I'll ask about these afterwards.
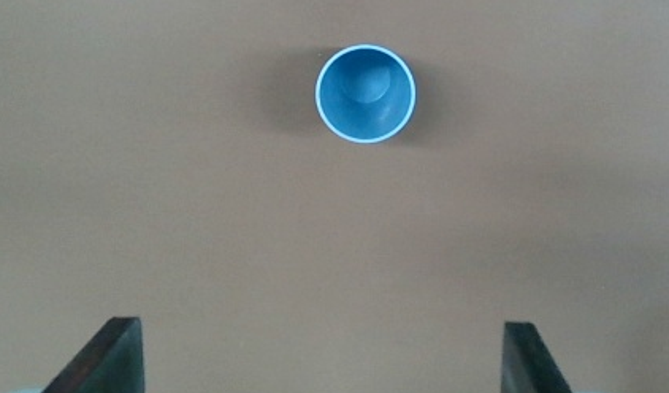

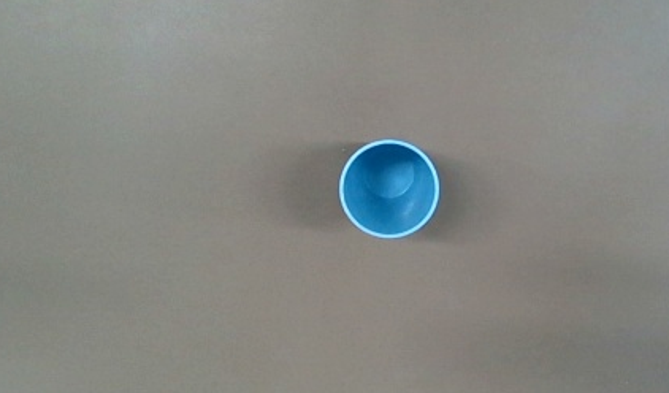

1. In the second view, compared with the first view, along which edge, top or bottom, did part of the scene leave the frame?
Bottom
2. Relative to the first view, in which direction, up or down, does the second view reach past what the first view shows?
Up
